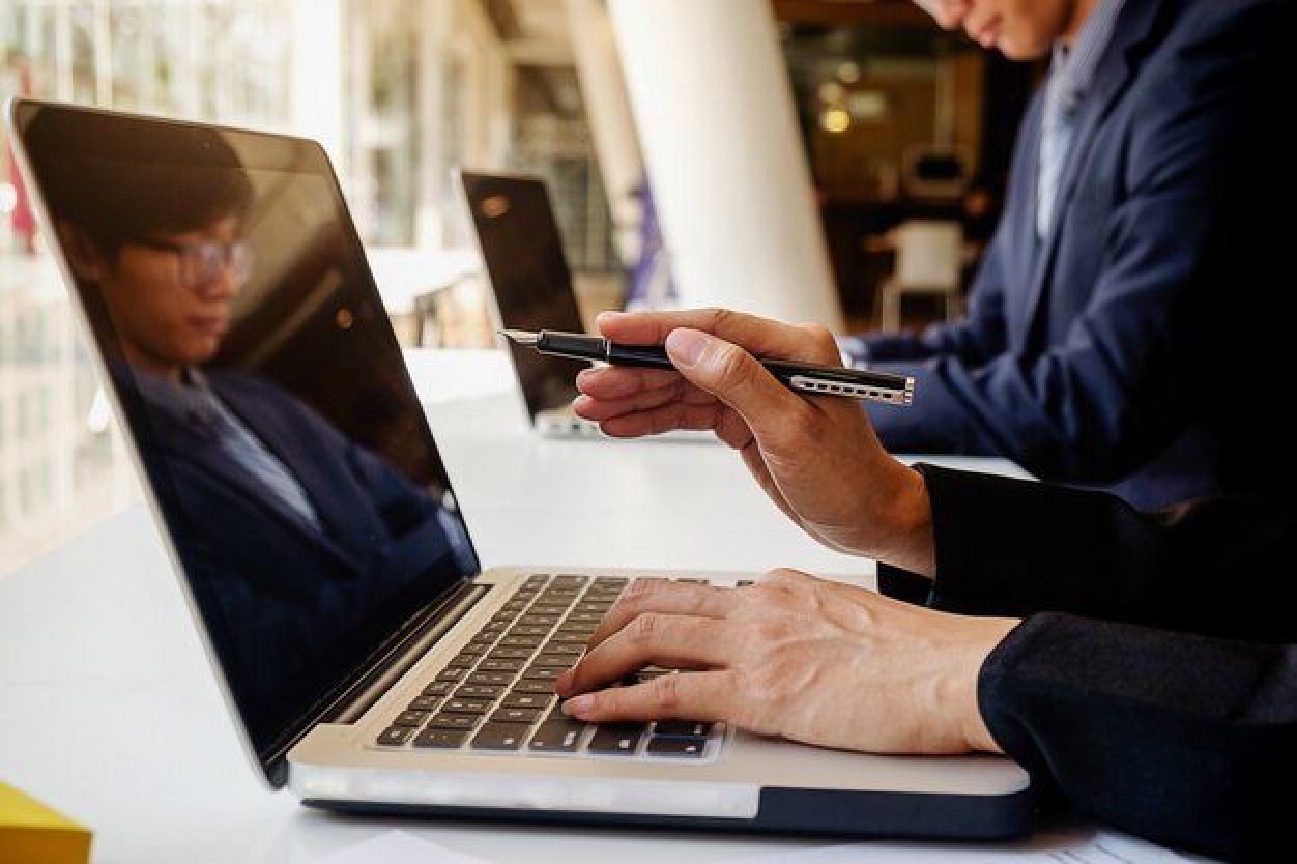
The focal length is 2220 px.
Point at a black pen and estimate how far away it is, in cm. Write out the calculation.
Location: (775, 367)
Edges: (502, 330), (912, 392)
Span in pixels = sqrt((912 - 502)**2 + (392 - 330)**2) = 415 px
Actual span ~ 15.2 cm
Distance from the camera = focal length * actual span / span in pixels = 2220 * 15.2 / 415 = 81.3 cm
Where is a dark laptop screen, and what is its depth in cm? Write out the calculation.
Location: (255, 394)
Edges: (143, 121), (361, 668)
Span in pixels = sqrt((361 - 143)**2 + (668 - 121)**2) = 589 px
Actual span ~ 19.6 cm
Distance from the camera = focal length * actual span / span in pixels = 2220 * 19.6 / 589 = 73.9 cm
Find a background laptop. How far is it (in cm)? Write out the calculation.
Location: (533, 293)
Edges: (490, 173), (587, 436)
Span in pixels = sqrt((587 - 490)**2 + (436 - 173)**2) = 280 px
Actual span ~ 20.2 cm
Distance from the camera = focal length * actual span / span in pixels = 2220 * 20.2 / 280 = 160.2 cm
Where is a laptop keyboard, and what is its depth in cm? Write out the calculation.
Location: (523, 686)
Edges: (427, 686), (722, 724)
Span in pixels = sqrt((722 - 427)**2 + (724 - 686)**2) = 297 px
Actual span ~ 9.7 cm
Distance from the camera = focal length * actual span / span in pixels = 2220 * 9.7 / 297 = 72.5 cm
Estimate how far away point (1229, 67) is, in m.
1.475
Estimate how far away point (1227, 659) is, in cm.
67.8
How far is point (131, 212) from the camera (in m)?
0.701
